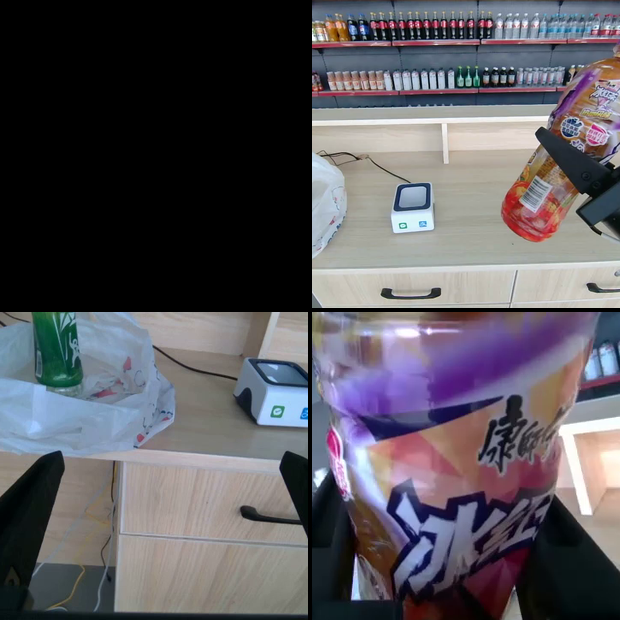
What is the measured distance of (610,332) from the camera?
6.134ft

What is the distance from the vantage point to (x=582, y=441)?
19.26 inches

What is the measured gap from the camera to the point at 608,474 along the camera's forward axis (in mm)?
552

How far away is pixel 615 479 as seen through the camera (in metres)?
0.55
